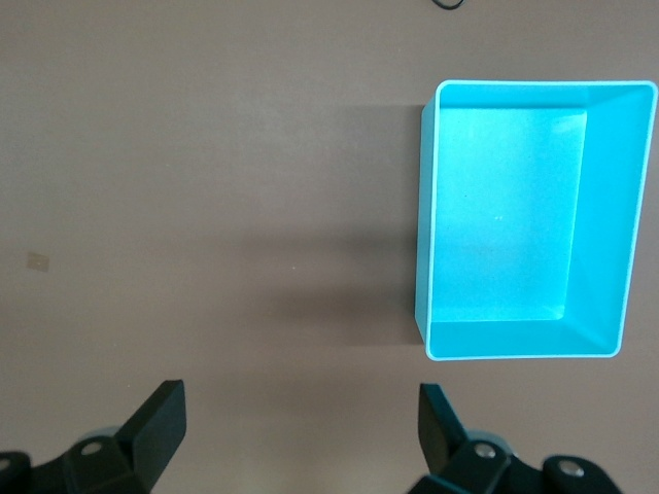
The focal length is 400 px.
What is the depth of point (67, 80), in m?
0.511
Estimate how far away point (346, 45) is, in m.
0.515
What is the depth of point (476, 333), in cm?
54.2
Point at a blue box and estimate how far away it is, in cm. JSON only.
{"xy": [533, 167], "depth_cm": 54.6}
